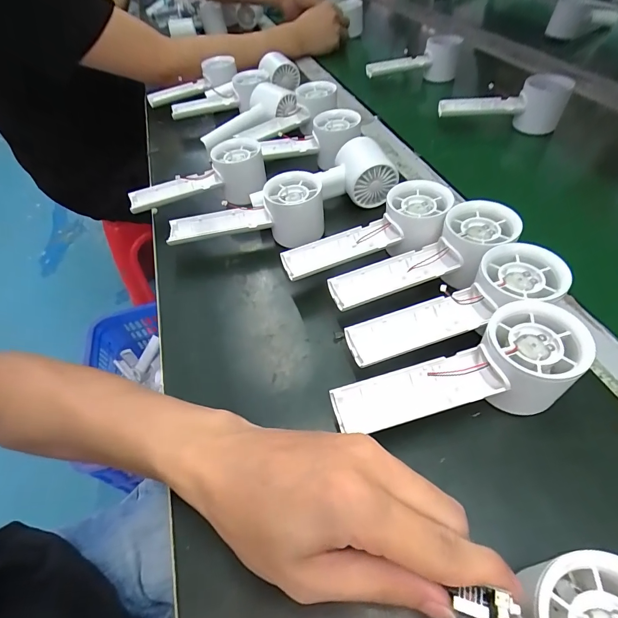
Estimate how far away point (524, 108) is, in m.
0.48
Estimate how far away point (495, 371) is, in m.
0.21
